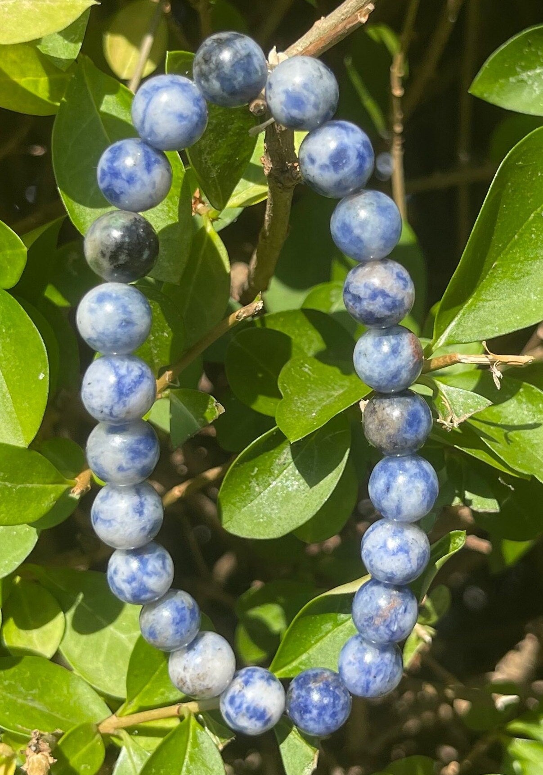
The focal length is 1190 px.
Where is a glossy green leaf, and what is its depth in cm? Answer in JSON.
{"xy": [84, 149], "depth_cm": 14.3}
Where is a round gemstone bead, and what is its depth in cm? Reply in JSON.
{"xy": [336, 159], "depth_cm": 12.6}
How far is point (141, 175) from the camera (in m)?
0.129
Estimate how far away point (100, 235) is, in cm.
13.0
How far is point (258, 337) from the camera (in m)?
0.149
